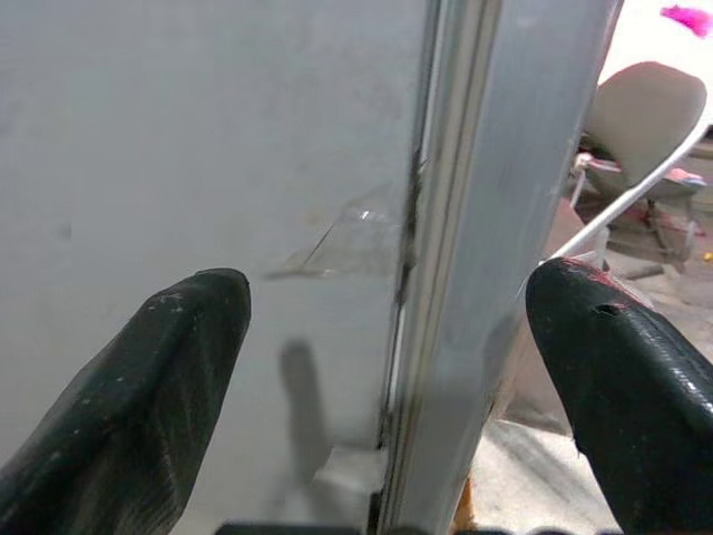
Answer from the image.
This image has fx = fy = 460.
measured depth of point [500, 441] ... 1.02 meters
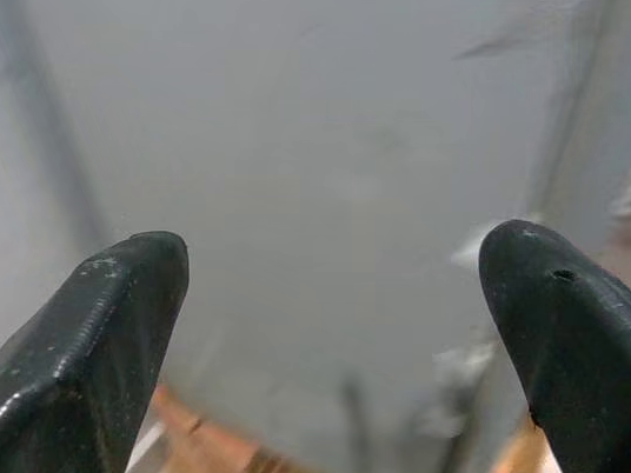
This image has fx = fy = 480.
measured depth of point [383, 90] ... 0.29 meters
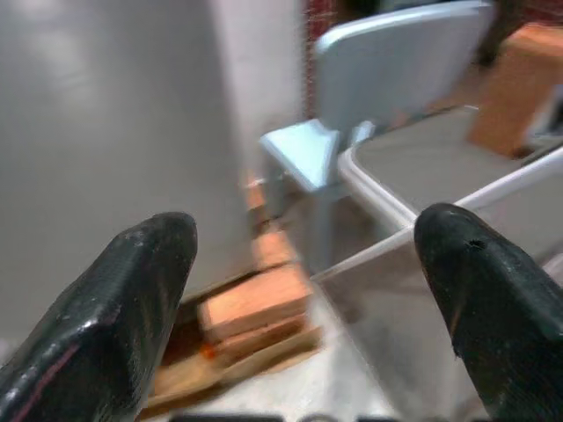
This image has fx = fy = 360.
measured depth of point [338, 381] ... 0.79 meters
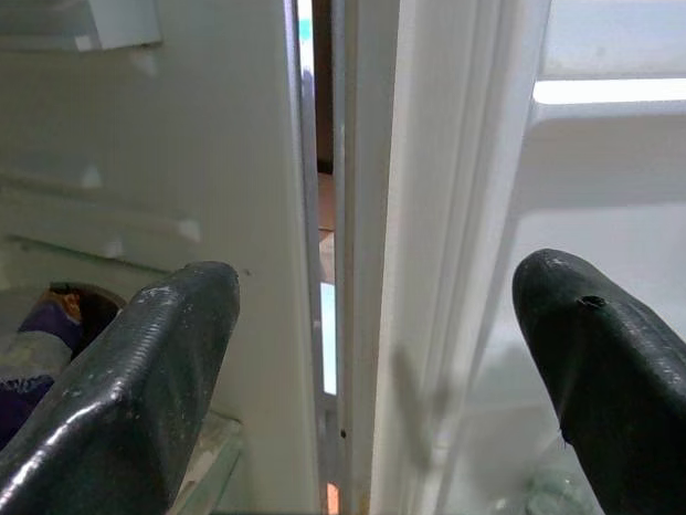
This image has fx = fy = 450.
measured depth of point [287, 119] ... 0.27 meters
